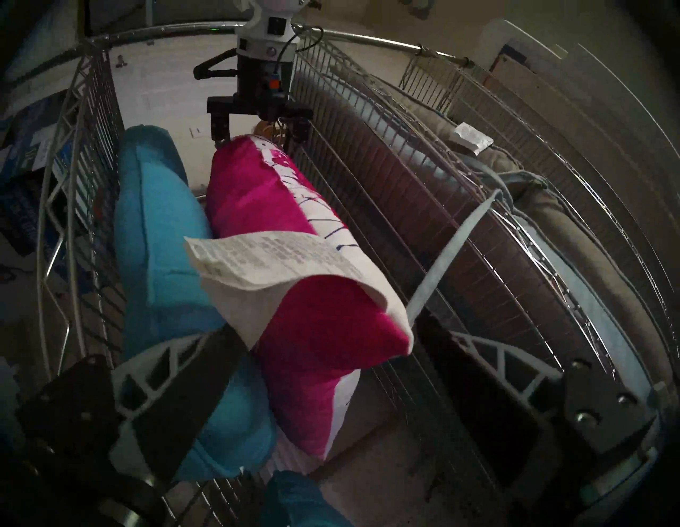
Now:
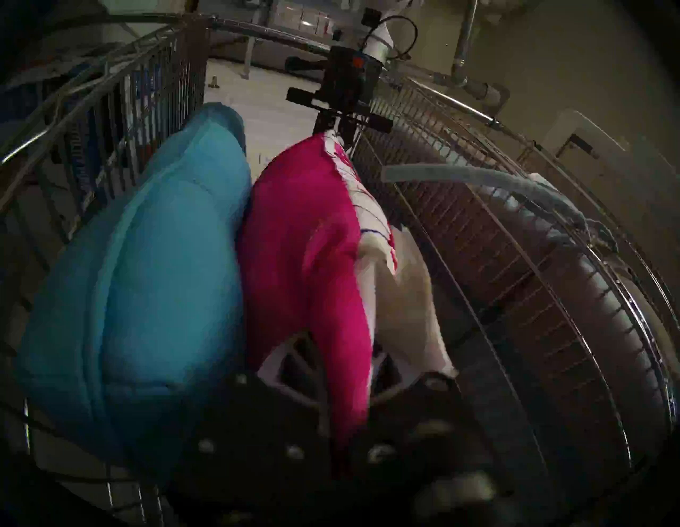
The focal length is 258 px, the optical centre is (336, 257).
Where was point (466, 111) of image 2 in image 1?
[393, 47]
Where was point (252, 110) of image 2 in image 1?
[167, 77]
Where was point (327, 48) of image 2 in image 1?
[232, 25]
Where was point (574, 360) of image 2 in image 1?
[503, 300]
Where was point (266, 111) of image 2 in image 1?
[181, 73]
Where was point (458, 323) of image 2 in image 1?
[411, 274]
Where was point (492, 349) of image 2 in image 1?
[440, 293]
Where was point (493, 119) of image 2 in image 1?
[421, 47]
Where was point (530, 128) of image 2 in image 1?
[463, 29]
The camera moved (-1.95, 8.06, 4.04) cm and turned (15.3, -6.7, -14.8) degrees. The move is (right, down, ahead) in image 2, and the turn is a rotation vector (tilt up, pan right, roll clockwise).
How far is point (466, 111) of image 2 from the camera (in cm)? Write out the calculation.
Same point in image 1: (393, 47)
Lens distortion: too large to triangulate
Depth by eye ≈ 60.4 cm
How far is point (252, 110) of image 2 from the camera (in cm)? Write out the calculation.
Same point in image 1: (167, 77)
Lens distortion: too large to triangulate
Depth by eye ≈ 139.5 cm
